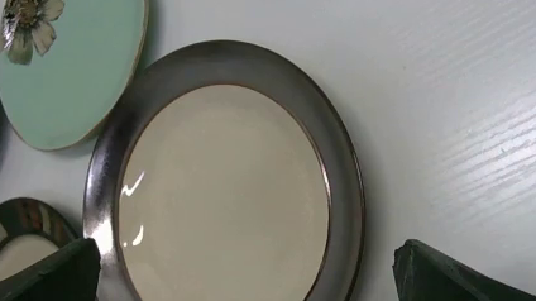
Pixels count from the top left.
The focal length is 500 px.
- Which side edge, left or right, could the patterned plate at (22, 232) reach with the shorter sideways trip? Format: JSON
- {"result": "left"}
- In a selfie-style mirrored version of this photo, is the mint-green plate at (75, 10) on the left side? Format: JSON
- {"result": "no"}
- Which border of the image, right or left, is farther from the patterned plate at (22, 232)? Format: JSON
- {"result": "right"}
